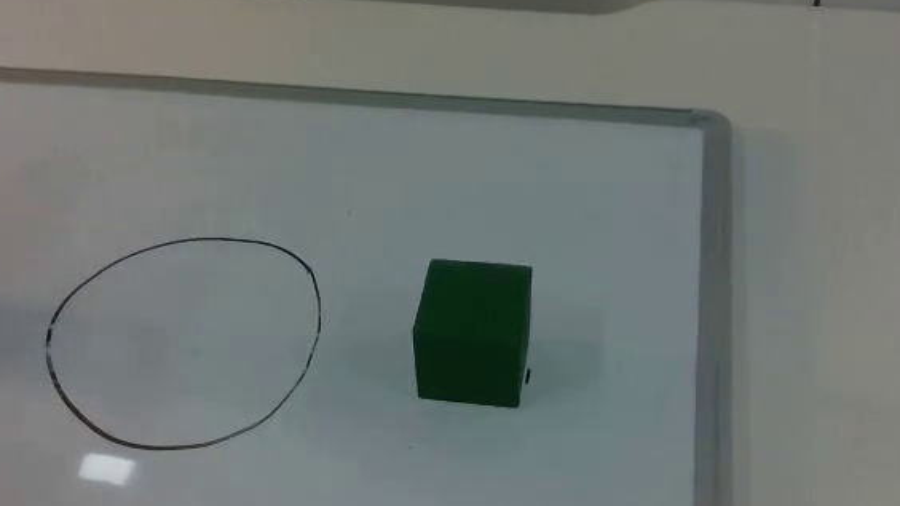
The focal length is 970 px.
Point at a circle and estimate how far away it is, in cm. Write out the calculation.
Position in the image: (184, 342)
Edges: (47, 343), (315, 343)
Size in the image = 315 - 47 = 268 px
Physical size ≈ 14.1 cm
Depth = focal length · physical size / size in the image = 970 · 14.1 / 268 = 51.0 cm
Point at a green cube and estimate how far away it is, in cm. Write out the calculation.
Position in the image: (473, 332)
Edges: (467, 402), (475, 262)
Size in the image = √((475 - 467)² + (402 - 262)²) = 140 px
Physical size ≈ 6.6 cm
Depth = focal length · physical size / size in the image = 970 · 6.6 / 140 = 45.7 cm
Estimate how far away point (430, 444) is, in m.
0.451
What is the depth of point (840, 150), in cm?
57.7
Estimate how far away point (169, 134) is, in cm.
62.0
